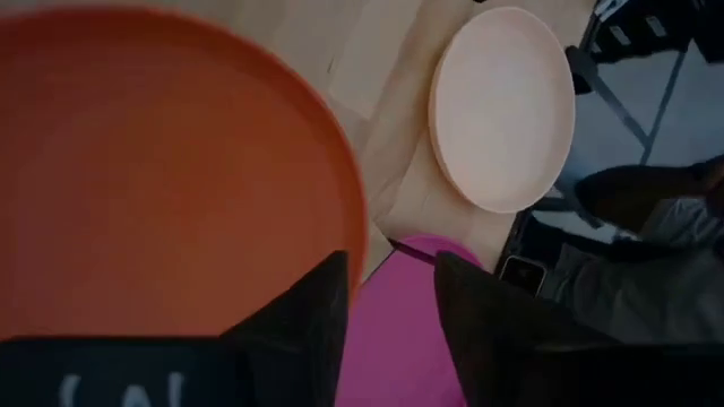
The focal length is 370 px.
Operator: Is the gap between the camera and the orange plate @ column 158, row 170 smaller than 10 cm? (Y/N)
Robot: N
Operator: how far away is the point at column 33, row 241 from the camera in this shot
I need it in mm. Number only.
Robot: 170
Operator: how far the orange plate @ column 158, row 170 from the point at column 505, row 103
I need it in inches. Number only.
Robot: 12.5
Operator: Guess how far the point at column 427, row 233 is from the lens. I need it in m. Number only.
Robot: 0.339
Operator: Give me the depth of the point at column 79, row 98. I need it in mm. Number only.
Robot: 165
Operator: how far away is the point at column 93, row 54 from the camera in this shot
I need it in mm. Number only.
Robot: 158
